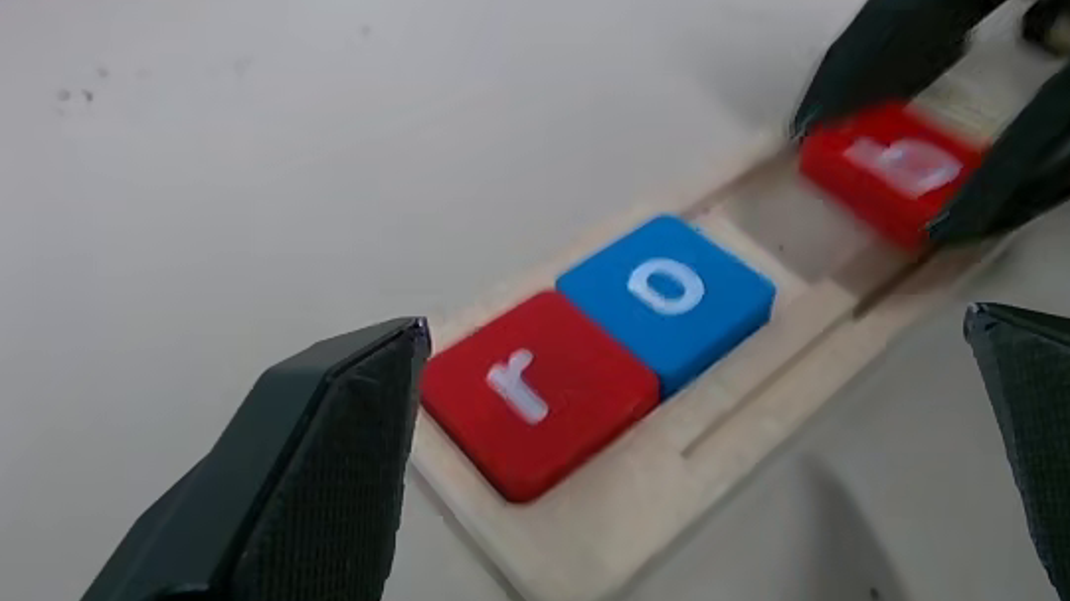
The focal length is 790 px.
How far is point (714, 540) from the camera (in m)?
0.119
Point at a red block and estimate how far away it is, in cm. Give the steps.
Position in the image: (538, 388)
Edge pixels: (461, 447), (604, 335)
Apparent size = √((604 - 461)² + (447 - 335)²) = 182 px
True size ≈ 3.1 cm
Depth = focal length × true size / apparent size = 790 × 3.1 / 182 = 13.5 cm
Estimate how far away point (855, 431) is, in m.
0.134
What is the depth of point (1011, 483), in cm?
12.7
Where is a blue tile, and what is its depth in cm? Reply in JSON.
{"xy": [665, 289], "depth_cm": 14.4}
